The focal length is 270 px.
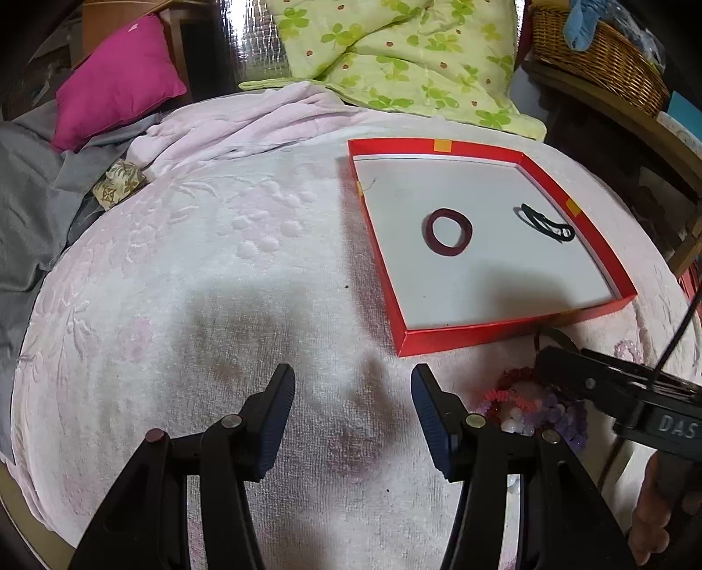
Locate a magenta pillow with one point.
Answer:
(118,96)

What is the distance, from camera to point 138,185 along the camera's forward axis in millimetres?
353

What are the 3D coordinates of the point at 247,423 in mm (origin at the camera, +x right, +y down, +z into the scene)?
(-33, 39, 75)

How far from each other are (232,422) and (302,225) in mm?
193

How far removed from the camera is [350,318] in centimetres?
17.8

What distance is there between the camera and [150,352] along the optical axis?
6.21 inches

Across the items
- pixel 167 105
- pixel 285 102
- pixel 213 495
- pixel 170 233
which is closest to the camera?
pixel 213 495

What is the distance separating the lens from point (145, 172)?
0.370 m

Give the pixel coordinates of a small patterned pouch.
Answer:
(118, 187)

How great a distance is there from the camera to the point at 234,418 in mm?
75

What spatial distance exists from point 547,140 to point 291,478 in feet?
4.285

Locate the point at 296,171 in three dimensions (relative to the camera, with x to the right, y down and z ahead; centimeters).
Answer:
(-6.5, -15.6, 29.4)

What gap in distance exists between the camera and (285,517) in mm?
106

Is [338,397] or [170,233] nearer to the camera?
[338,397]

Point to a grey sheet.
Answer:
(26, 210)

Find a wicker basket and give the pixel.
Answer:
[601,57]

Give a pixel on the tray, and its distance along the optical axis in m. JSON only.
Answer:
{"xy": [464, 340], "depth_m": 0.148}

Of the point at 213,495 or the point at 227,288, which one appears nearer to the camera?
the point at 213,495

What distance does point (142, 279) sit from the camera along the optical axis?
0.654 ft

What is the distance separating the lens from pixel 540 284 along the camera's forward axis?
18.6cm

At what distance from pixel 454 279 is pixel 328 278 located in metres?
0.094

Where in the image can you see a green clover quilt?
(395,57)

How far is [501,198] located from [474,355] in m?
0.200
